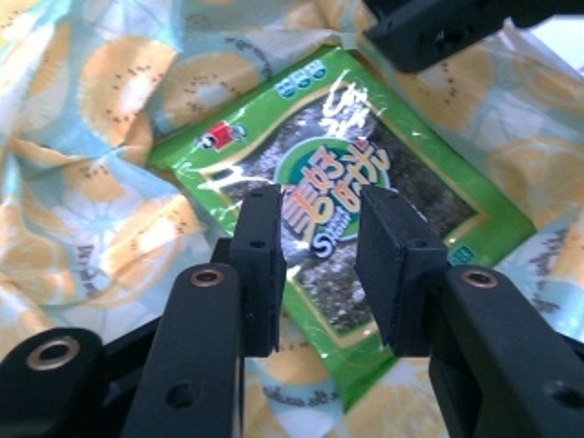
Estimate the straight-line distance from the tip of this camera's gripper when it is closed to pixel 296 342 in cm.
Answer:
7.1

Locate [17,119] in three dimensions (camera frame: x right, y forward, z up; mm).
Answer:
(-99, 142, 36)

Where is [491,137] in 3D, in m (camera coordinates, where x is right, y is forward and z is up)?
(0.086, 0.168, 0.035)

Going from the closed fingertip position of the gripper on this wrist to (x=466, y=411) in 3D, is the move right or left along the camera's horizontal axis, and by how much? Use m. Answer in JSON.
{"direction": "right", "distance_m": 0.019}

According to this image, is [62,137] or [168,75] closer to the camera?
[62,137]

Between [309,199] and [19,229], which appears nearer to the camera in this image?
[19,229]

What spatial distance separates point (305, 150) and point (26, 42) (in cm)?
11.2

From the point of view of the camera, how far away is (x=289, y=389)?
0.158 meters

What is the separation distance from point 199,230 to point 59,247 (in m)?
0.051

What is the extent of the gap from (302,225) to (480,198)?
0.078 m

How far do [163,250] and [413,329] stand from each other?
104mm

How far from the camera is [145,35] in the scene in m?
0.155

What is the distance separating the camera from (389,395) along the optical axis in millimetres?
131

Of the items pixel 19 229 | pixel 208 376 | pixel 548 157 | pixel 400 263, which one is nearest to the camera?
pixel 208 376

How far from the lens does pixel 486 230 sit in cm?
16.4

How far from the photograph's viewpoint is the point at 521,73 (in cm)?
16.1

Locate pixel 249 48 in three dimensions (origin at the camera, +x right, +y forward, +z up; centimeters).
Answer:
(-2.1, 19.2, 8.3)

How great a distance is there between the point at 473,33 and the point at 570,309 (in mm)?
90

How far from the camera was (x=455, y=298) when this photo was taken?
0.233ft

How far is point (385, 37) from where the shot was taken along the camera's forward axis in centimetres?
13.1

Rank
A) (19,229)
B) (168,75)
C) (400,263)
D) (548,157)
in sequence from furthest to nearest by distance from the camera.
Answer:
(168,75) → (548,157) → (19,229) → (400,263)

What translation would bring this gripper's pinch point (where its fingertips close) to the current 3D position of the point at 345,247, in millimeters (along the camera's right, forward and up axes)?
(12, 51, -10)

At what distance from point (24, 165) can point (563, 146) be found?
0.209 meters

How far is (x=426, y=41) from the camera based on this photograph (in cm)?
12.7

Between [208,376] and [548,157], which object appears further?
[548,157]

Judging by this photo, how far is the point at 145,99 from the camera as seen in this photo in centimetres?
15.7

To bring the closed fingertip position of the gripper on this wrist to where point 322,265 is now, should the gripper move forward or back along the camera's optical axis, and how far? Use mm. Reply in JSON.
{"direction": "forward", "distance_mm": 47}
